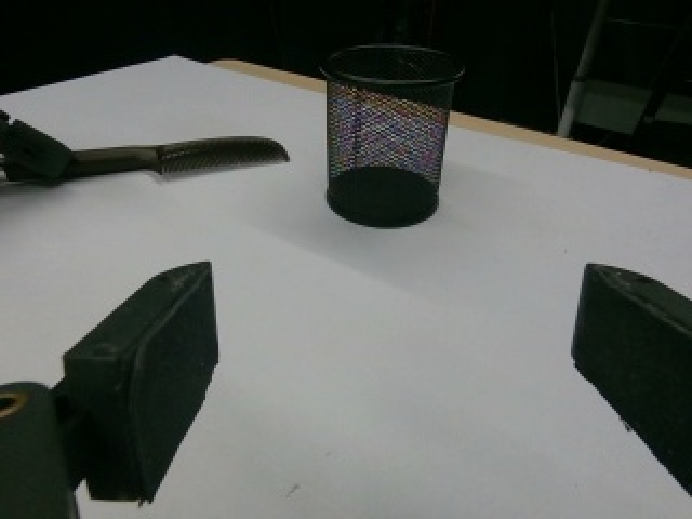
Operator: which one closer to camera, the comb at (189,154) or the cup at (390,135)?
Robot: cup
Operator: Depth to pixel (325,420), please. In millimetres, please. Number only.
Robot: 201
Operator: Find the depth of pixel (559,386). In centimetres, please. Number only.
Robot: 22
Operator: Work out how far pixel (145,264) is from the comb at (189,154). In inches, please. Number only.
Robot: 5
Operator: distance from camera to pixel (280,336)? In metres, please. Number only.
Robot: 0.24
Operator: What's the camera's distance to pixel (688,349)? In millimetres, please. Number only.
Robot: 68
